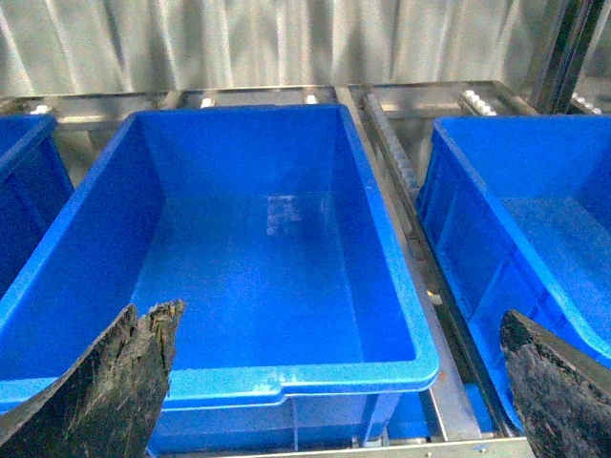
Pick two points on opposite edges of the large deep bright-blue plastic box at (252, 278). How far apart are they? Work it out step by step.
True span ≈ 35.8 cm
Endpoints: (13, 286), (408, 273)
Apparent span = sqrt((408 - 13)^2 + (286 - 273)^2) = 395 px
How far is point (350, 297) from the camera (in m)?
0.547
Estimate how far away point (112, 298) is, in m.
0.485
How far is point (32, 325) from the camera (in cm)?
33.2
